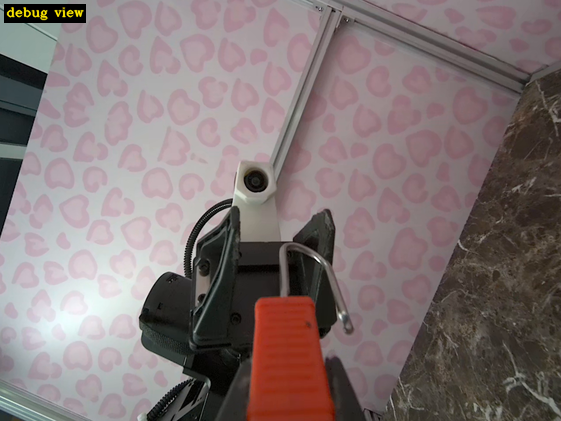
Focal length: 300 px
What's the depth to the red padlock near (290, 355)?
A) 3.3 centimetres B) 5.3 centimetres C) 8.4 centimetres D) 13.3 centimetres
C
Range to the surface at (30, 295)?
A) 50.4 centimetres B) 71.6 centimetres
B
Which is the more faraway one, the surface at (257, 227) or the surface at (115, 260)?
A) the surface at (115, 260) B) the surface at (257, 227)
A
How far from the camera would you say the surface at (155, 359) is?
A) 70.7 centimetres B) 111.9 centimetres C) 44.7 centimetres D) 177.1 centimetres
A
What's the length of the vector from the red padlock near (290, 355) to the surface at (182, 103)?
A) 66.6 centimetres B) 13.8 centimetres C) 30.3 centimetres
A
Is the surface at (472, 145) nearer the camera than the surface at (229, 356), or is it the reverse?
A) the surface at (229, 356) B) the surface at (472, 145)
A
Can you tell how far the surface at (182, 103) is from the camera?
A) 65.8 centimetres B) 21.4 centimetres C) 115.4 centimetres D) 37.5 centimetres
A
